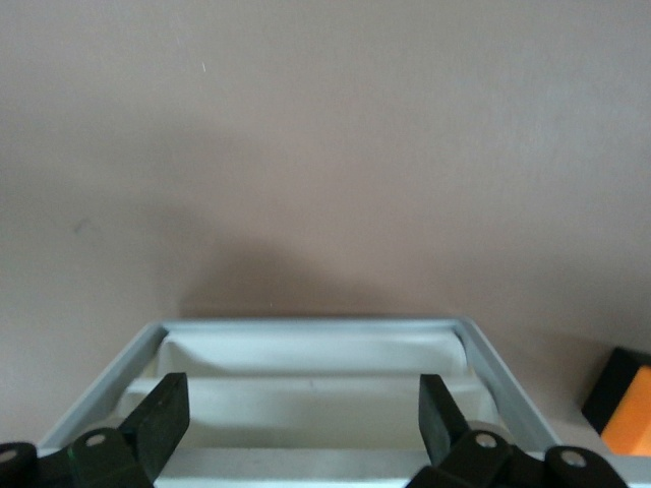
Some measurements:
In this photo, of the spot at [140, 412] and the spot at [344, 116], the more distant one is the spot at [344, 116].
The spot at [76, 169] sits three hundred twenty-seven millimetres from the camera.
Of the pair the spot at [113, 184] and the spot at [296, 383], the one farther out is the spot at [113, 184].
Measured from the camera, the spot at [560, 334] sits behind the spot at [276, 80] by fifty-one millimetres.
